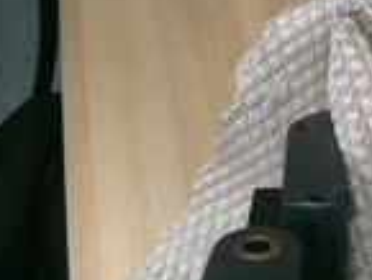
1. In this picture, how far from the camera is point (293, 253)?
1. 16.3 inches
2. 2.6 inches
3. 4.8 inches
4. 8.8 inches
2
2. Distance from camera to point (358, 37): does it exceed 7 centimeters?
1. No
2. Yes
2
